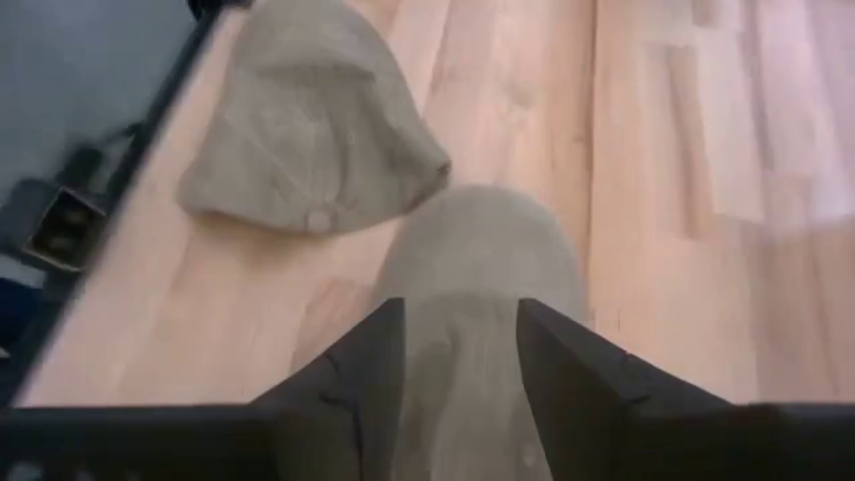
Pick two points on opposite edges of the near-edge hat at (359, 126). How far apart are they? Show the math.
Real span ~ 14.3 cm
Opposite edges: (221, 96), (437, 143)
Span in the image = sqrt((437 - 221)**2 + (143 - 96)**2) = 221 px
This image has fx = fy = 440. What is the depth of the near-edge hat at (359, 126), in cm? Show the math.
Depth = focal length * real span / span in the image = 440 * 14.3 / 221 = 28.5 cm
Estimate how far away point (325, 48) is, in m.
0.304
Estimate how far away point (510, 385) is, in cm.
21.5
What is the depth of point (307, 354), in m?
0.276
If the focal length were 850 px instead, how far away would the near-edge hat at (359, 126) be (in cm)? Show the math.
Depth = focal length * real span / span in the image = 850 * 14.3 / 221 = 55.0 cm
